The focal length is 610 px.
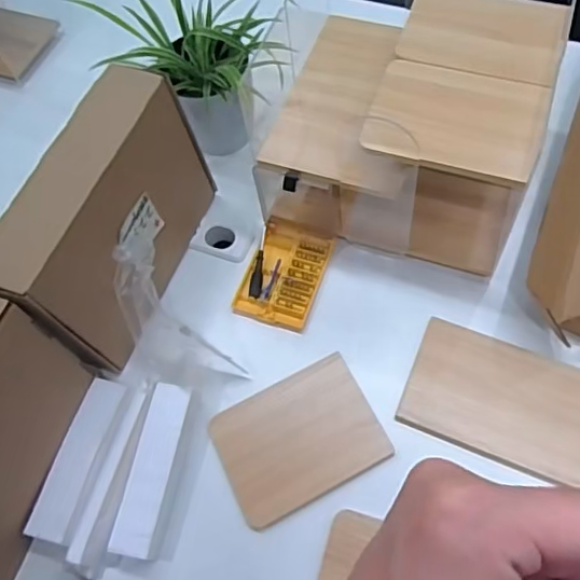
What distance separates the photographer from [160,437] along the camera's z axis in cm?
77.6

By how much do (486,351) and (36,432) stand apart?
1.894 feet

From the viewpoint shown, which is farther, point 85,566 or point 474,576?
point 85,566

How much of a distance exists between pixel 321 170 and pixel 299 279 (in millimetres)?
174

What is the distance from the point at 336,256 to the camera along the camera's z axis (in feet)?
2.945

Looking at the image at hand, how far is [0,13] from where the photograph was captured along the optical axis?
1067 millimetres

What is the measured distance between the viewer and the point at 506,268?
86.4 cm

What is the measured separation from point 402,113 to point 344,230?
0.214 m

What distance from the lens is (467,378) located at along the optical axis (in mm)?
809

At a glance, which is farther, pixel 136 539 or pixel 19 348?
pixel 136 539

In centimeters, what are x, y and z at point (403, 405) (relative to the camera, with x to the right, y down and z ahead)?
(15.0, 15.1, 80.4)

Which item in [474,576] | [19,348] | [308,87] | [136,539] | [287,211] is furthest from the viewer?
[287,211]

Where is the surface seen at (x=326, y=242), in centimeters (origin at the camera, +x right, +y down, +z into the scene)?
(5.5, -7.3, 90.9)

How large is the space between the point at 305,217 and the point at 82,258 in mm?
350

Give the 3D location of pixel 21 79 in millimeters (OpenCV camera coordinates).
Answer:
(-500, -394, 1125)

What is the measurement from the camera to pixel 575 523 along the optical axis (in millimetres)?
181

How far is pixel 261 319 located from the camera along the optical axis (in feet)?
2.897

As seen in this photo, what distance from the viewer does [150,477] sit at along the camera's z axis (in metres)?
0.761

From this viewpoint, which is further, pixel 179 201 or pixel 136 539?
pixel 179 201

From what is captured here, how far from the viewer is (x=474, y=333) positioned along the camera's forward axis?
2.744 feet

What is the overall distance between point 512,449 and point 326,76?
561 millimetres

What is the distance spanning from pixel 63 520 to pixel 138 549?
0.101 m

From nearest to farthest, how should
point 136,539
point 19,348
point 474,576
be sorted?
point 474,576 → point 19,348 → point 136,539
